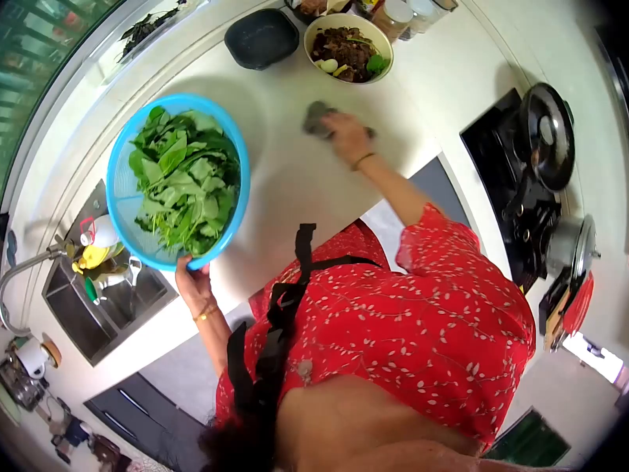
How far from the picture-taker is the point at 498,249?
2.039 feet

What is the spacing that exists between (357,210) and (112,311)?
1.017m

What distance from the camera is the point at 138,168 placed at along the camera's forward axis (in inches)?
15.31

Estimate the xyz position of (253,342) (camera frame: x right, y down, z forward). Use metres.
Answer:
(-0.069, 0.123, 0.253)

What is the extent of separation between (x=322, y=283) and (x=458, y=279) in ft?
0.444

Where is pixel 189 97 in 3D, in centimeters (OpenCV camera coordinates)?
(-23.6, -26.0, 35.8)

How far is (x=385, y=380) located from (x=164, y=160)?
1.545 ft

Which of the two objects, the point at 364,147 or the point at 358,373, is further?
the point at 364,147

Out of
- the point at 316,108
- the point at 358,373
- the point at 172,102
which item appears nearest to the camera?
the point at 358,373

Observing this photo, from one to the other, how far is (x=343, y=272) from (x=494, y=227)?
2.120 feet

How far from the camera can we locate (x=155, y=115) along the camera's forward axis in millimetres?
355

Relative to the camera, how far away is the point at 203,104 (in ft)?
1.198

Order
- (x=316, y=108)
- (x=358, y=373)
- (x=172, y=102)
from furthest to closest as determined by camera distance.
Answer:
1. (x=316, y=108)
2. (x=172, y=102)
3. (x=358, y=373)

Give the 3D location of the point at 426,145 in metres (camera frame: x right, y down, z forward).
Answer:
(0.299, -0.234, 0.562)

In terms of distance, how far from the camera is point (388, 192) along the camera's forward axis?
0.419 meters

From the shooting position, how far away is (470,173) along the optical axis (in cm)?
57.7

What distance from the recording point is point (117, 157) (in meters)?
0.363

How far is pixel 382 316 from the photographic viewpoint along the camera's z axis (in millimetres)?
168

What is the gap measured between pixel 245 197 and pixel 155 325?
0.520 m

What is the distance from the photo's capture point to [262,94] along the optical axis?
0.480 m

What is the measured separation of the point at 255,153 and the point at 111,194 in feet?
1.131

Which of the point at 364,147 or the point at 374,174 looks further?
the point at 364,147
